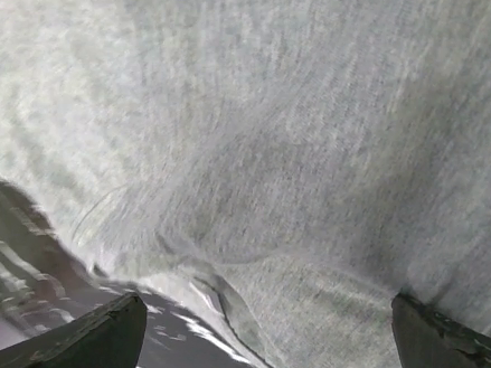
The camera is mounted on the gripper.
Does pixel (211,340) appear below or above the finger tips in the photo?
below
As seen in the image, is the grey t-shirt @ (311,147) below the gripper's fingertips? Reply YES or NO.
NO
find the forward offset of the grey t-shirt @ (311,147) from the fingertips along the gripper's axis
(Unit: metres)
~0.020 metres
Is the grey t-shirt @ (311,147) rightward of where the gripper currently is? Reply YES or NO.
YES
